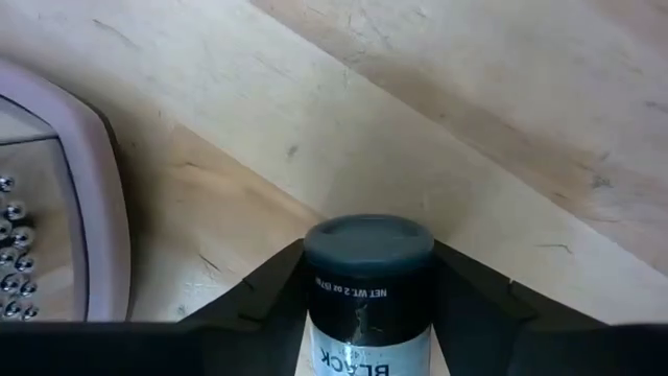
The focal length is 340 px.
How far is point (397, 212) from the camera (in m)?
0.11
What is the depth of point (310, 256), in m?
0.09
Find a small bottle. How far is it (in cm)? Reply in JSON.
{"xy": [367, 251], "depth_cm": 8.2}
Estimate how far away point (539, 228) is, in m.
0.10
